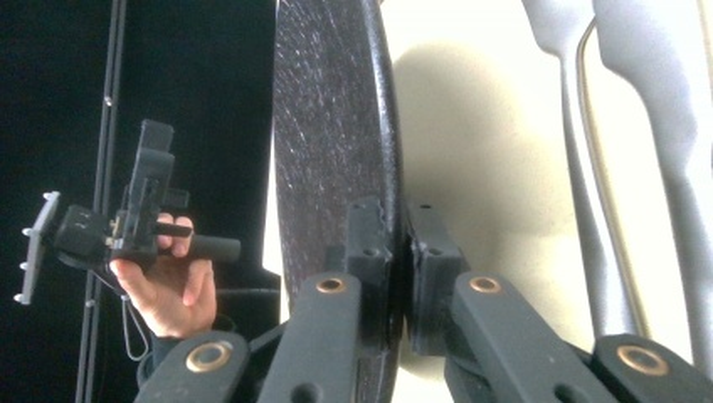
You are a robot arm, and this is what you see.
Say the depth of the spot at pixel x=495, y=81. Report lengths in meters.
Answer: The spot at pixel x=495, y=81 lies at roughly 0.134 meters from the camera.
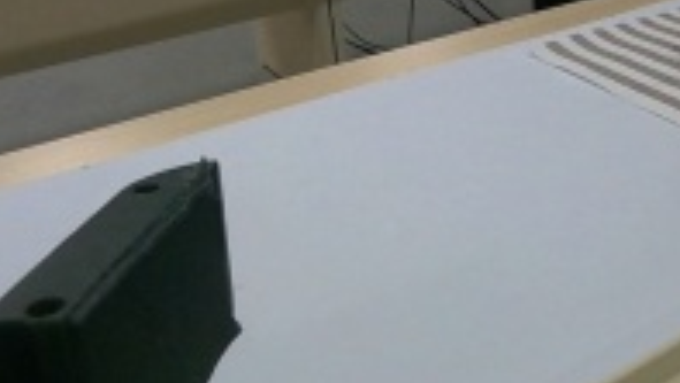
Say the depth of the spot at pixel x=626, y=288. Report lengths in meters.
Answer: The spot at pixel x=626, y=288 lies at roughly 0.295 meters from the camera.
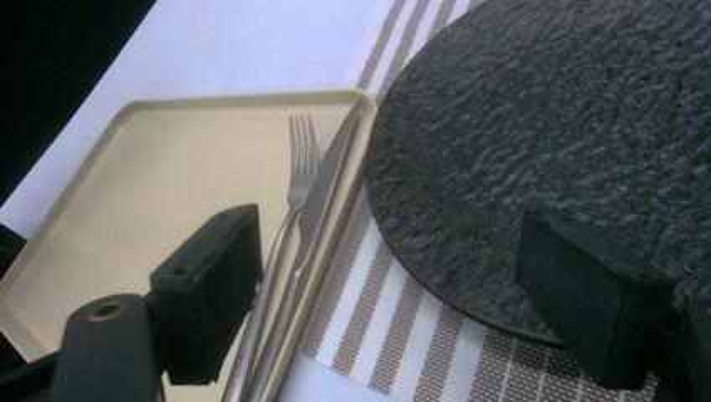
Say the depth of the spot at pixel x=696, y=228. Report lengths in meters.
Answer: The spot at pixel x=696, y=228 lies at roughly 0.135 meters from the camera.
